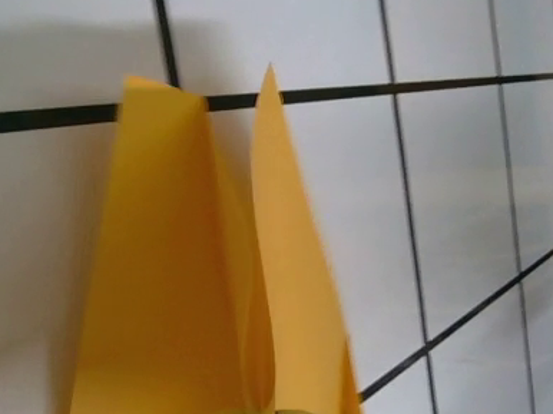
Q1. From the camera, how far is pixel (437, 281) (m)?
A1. 0.229

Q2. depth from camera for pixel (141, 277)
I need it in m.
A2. 0.126

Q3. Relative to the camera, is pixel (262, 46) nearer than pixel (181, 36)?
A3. no

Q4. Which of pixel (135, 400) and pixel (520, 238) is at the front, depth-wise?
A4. pixel (135, 400)

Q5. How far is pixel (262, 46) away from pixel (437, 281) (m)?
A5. 0.123

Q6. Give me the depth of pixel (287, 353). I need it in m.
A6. 0.160

